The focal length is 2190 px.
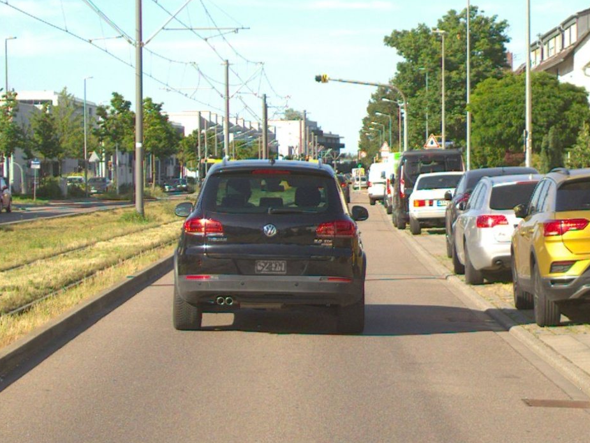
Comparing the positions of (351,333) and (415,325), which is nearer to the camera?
(351,333)

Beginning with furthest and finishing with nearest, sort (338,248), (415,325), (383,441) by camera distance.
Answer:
(415,325) → (338,248) → (383,441)

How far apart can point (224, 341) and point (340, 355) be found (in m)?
1.50

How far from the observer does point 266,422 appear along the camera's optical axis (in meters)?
13.6

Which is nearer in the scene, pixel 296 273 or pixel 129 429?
pixel 129 429

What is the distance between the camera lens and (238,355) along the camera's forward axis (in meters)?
18.3

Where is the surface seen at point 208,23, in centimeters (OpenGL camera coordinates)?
(-260, 594, -6612)

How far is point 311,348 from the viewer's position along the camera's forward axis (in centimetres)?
1908

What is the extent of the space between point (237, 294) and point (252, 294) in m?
0.13

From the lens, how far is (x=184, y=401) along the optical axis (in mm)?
14687

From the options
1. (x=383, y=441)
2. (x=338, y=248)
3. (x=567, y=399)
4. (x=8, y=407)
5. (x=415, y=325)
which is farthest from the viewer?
(x=415, y=325)

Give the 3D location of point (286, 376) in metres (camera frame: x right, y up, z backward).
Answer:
(-0.06, -1.16, -16.48)

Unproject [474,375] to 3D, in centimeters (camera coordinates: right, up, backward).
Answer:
(139, -118, -1694)

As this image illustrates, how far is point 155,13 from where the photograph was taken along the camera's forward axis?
2600 inches

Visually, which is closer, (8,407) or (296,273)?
(8,407)

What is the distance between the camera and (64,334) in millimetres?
18932

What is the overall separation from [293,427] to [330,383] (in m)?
2.86

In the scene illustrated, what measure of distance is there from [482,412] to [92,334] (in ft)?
21.0

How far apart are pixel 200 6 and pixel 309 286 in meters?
46.6

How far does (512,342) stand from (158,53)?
46.7 meters

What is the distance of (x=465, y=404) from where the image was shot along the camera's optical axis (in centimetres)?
1484

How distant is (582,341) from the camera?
1981 centimetres

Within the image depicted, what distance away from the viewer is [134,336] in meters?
20.0
